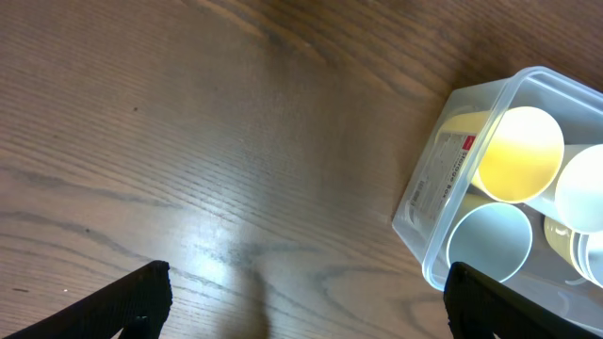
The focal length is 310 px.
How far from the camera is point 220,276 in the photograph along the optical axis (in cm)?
32.4

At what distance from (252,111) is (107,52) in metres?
0.14

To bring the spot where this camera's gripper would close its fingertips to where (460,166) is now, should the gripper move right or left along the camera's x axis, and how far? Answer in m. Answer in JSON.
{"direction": "right", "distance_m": 0.121}

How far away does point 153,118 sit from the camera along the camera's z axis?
0.28 m

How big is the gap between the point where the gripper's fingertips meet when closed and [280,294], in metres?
0.26

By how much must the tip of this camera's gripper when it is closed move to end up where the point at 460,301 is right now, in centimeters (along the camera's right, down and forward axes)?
(4.4, 0.2, -1.3)

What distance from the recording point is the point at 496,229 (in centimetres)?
27.8

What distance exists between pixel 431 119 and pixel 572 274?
0.28 meters

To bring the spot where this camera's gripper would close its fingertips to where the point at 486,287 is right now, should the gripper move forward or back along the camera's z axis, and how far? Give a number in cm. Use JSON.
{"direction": "back", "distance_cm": 2.2}

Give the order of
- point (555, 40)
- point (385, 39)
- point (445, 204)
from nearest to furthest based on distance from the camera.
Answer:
point (445, 204)
point (385, 39)
point (555, 40)

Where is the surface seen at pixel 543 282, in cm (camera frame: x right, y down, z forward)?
(29.8, 14.0, 37.7)

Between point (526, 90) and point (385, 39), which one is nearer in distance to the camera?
point (526, 90)

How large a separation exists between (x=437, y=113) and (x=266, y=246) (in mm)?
226

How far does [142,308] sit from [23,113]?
0.29 meters

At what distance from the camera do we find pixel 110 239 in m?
0.30

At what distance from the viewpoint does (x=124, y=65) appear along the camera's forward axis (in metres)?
0.27

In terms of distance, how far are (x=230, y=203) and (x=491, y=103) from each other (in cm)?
24.6

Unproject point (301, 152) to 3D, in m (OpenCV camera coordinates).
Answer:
(-0.003, -0.018, 0.307)

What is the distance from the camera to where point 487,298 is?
0.07m

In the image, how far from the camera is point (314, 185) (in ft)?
1.04

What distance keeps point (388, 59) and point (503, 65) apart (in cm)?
12.4

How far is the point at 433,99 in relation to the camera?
0.31 metres

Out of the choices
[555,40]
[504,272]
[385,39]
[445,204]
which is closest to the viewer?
[445,204]

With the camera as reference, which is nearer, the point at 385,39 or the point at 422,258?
the point at 422,258

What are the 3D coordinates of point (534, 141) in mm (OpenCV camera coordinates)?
(188, -23, 247)

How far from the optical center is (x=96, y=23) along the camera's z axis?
10.34 inches
